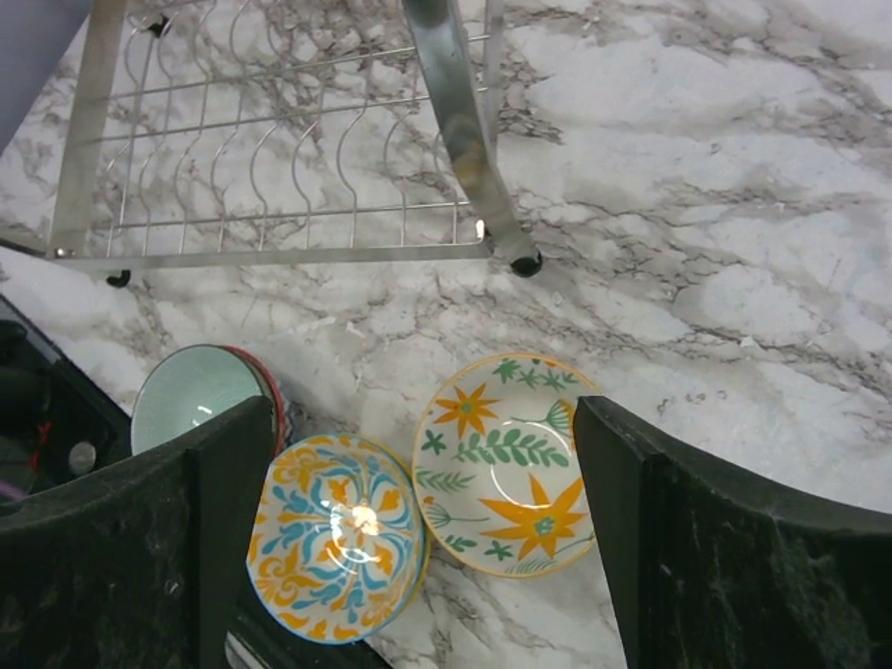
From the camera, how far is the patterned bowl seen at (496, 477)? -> 35 centimeters
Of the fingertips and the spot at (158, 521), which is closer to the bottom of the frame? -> the spot at (158, 521)
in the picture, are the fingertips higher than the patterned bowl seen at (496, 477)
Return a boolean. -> true
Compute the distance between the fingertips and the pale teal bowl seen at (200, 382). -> 31 centimeters
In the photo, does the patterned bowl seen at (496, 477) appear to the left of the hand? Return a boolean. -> false
